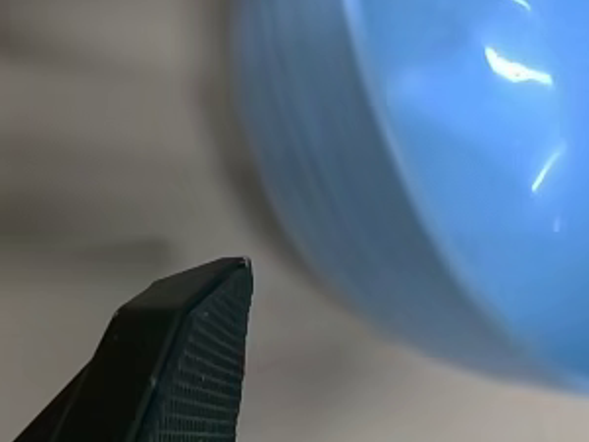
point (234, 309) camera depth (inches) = 3.9
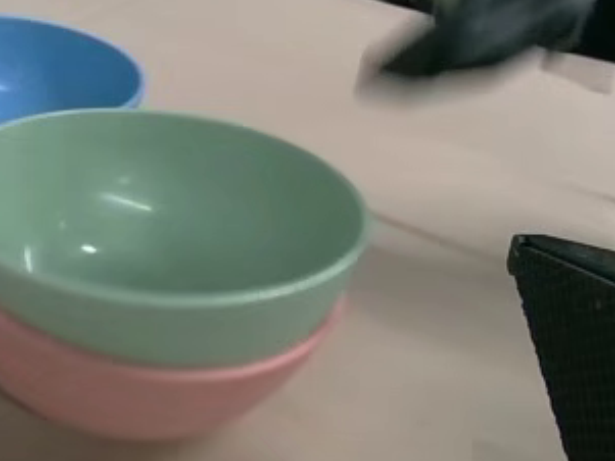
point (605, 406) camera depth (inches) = 3.5
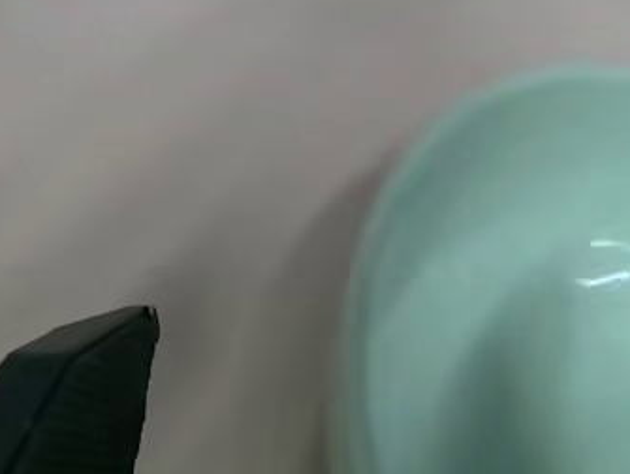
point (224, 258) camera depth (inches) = 6.2
